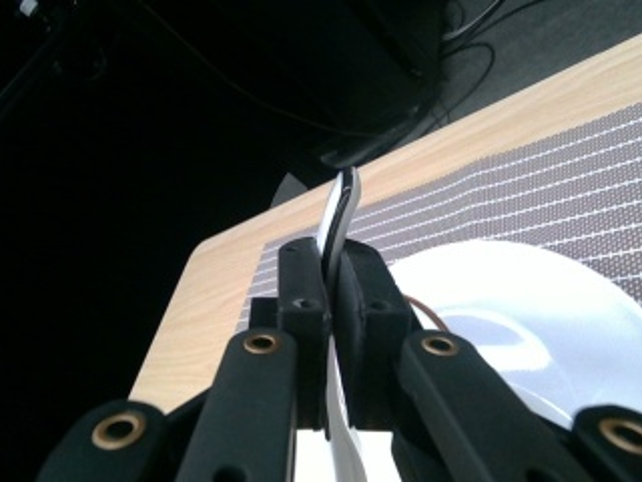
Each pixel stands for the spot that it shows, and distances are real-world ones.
(1) Kindly provide the distance between the spot at (293,79) and the spot at (101,390). Reply in plain English.
Solution: From the spot at (293,79) to the spot at (101,390) it is 1.12 m.
(2) Give me the range from the camera to the spot at (191,187). Reply in plain English.
Solution: In camera coordinates, the spot at (191,187) has a depth of 1.27 m.
(3) Depth to the spot at (328,137), please. Reply in plain English.
Solution: The estimated depth of the spot at (328,137) from the camera is 1.58 m.
(4) closest to cam between the spot at (436,51) and the spot at (446,169)? Reply in plain English.
Solution: In this photo, of the spot at (436,51) and the spot at (446,169), the one closer to the camera is the spot at (446,169).
(5) Say the depth of the spot at (293,79). Reply in plain English.
Solution: The distance from the camera to the spot at (293,79) is 1.48 m.
(6) Guess how far the spot at (313,45) is from the lens. Reply in plain English.
Solution: The spot at (313,45) sits 1.38 m from the camera.
(7) Depth of the spot at (101,390) from the viewer? Reply in plain English.
Solution: Looking through the camera, the spot at (101,390) is about 1.00 m away.
